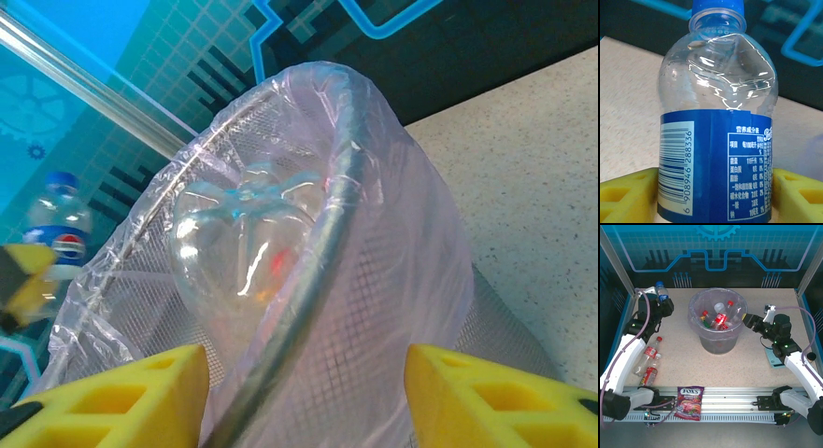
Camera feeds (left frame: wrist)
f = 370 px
Please tell me the depth of point (404, 215) as seen from the camera.
11.8 cm
What distance separates point (485, 326) from the camera?
18.6 cm
What's the as-the-crow-flies distance from point (485, 326) to point (114, 247)?
27.6 cm
How far off is point (82, 158) from whoever took this picture?
75.1 cm
Depth-wise, which is further back, point (96, 218) or point (114, 247)?
point (96, 218)
Depth reading at point (488, 72)?
48.3 cm
Please tell me the depth of point (273, 119) as seen from the camera.
24.5 cm
Can you estimate how far point (404, 215) is from point (82, 158)?
80.9 cm
